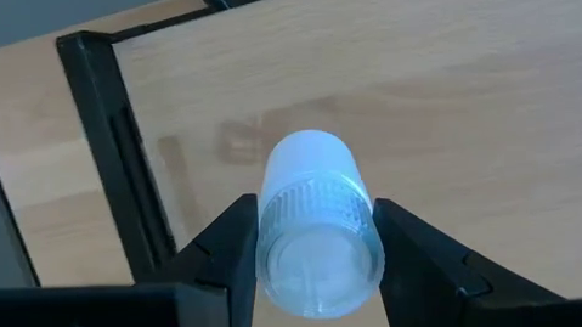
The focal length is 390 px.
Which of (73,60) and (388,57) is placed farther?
(388,57)

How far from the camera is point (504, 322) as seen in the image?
46 millimetres

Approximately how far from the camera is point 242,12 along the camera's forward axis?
0.171 metres

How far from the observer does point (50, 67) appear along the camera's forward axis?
32.6cm

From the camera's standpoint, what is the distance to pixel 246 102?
0.179 metres

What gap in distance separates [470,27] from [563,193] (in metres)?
0.088

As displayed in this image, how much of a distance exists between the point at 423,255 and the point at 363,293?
30 mm

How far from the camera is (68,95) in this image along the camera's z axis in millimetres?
331

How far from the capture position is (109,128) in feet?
0.499

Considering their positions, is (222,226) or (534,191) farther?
(534,191)

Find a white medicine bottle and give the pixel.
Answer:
[312, 219]

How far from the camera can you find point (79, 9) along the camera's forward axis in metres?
1.082

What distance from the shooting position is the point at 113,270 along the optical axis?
1.185 feet

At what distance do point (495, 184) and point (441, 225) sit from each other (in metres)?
0.031

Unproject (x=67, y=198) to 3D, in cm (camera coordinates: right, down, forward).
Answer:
(-20.1, 3.1, 34.9)

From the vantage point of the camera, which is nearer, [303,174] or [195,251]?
[195,251]

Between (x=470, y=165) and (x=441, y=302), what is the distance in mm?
132

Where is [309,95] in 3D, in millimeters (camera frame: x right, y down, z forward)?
(8, -31, 176)
